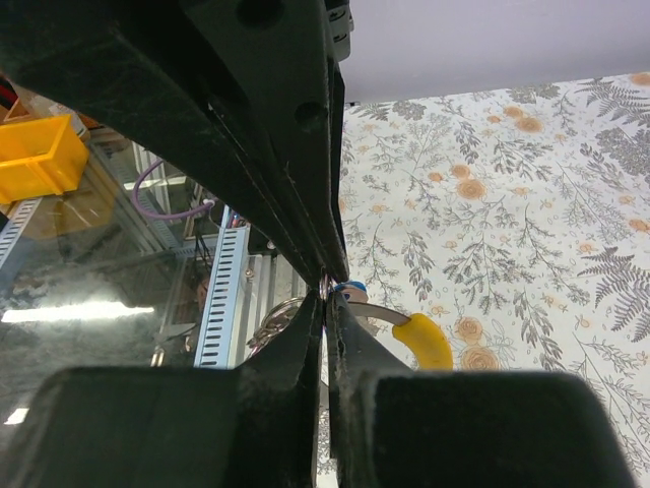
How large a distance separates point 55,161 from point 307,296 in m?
0.670

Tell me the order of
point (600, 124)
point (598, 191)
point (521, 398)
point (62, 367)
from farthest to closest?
point (600, 124) → point (598, 191) → point (62, 367) → point (521, 398)

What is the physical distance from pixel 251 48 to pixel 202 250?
1.706 ft

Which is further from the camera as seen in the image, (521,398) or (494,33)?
(494,33)

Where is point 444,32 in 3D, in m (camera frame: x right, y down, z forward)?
(0.205, -0.384, 0.699)

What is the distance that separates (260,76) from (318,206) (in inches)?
1.86

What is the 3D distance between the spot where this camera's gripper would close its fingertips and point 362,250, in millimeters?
382

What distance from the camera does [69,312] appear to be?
524 millimetres

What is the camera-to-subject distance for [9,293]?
1.825ft

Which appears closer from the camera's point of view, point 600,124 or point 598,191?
point 598,191

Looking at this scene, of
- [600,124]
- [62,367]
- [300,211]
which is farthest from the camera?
[600,124]

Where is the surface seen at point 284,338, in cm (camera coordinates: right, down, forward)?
(-1.1, 2.2, 9.7)

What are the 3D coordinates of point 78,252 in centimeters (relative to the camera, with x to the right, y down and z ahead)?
(-37.4, 0.6, 59.0)

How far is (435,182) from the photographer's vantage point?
1.930 feet

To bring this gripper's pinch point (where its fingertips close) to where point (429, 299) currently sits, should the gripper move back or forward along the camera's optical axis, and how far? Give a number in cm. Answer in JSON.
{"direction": "forward", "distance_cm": 32.3}

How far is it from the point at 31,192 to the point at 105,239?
19.1 centimetres

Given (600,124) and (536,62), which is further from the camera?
(536,62)

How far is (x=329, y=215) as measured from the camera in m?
0.124

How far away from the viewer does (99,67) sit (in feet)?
0.218

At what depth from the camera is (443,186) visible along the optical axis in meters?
0.582

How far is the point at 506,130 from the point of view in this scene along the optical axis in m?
0.641

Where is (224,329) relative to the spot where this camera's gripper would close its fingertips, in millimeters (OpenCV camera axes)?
(-125, 80, 331)

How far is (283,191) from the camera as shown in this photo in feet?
0.375

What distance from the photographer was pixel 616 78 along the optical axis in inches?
27.13

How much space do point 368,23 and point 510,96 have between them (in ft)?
0.919

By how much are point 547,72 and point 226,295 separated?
72.6 centimetres

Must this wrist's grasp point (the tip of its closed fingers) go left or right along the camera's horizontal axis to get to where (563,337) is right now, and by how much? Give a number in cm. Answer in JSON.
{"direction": "right", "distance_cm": 25.3}
